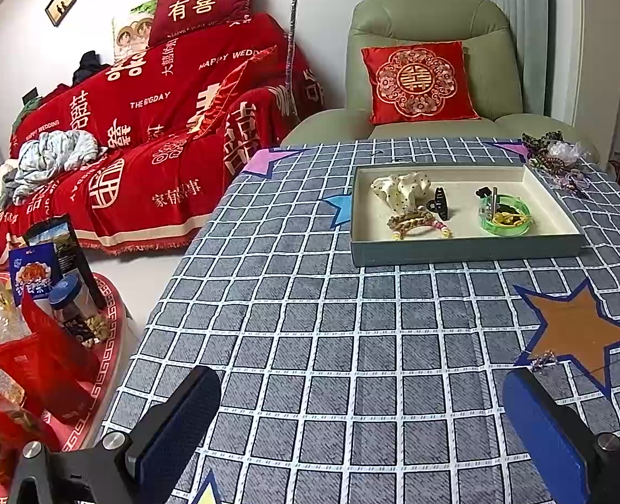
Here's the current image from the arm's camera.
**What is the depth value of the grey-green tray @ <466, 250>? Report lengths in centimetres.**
34.8 cm

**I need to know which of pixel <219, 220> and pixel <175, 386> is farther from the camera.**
pixel <219, 220>

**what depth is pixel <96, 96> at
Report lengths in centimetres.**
168.2 cm

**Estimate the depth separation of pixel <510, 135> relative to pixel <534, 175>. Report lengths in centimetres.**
49.3 cm

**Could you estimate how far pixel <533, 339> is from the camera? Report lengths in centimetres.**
25.8 cm

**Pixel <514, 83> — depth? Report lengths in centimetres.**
114.5 cm

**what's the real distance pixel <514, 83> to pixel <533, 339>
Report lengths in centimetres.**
138.2 cm

